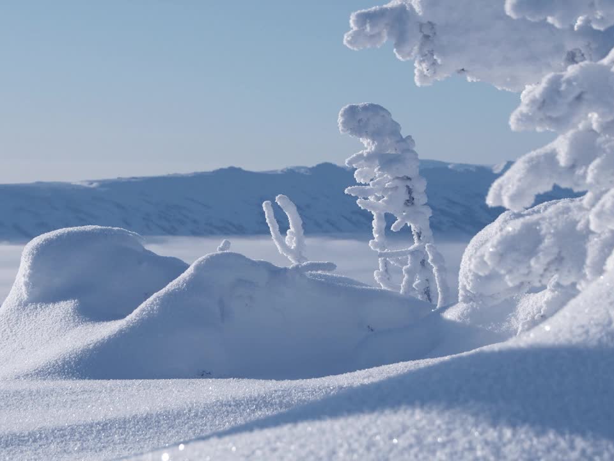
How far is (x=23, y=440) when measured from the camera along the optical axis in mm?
6771

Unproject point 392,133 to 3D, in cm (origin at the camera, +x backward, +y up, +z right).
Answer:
(-1927, 253, 223)

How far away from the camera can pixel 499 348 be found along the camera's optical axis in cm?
490

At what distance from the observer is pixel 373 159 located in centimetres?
1922

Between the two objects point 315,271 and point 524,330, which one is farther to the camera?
point 315,271

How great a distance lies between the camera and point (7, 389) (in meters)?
9.10

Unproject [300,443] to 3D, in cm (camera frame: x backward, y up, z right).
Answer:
(-402, -116, -4)

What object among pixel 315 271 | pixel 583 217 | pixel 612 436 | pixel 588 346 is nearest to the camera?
pixel 612 436

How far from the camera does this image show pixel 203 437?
188 inches

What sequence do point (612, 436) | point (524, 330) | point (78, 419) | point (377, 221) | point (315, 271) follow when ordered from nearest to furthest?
point (612, 436)
point (78, 419)
point (524, 330)
point (315, 271)
point (377, 221)

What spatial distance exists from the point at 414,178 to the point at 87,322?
1002cm

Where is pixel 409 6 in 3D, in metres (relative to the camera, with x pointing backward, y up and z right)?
(-9.44, 2.87, 1.31)

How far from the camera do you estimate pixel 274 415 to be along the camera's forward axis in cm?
478

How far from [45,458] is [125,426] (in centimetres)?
78

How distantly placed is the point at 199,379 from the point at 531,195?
16.4 ft

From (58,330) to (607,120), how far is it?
949 centimetres

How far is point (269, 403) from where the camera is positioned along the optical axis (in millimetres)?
6922

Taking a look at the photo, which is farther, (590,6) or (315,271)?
(315,271)

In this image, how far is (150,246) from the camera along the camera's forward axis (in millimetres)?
17184

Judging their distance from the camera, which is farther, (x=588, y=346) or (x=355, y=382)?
(x=355, y=382)

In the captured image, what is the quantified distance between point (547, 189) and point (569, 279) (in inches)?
36.9

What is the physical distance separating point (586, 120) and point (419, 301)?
8483 millimetres

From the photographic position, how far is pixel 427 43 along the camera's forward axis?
9486mm
